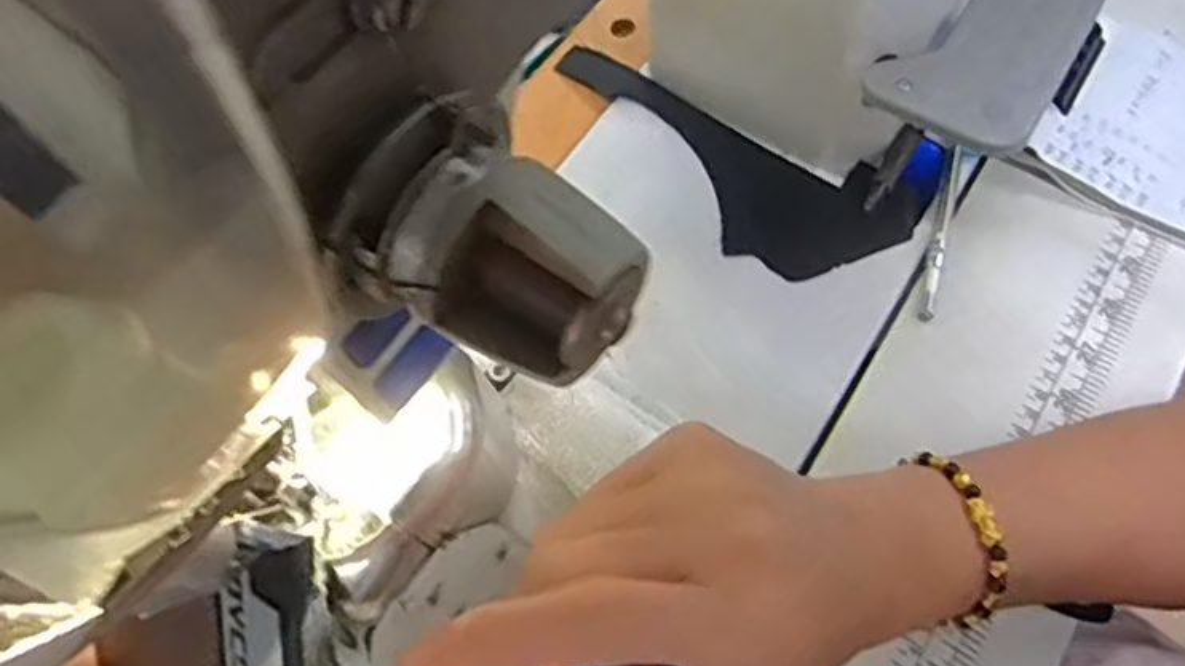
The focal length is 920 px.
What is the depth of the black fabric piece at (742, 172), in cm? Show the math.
Opposite edges: (557, 70), (932, 200)
Actual size ≈ 20.2 cm
Apparent size = √((932 − 557)² + (200 − 70)²) = 397 px
Depth = focal length × actual size / apparent size = 920 × 20.2 / 397 = 46.8 cm
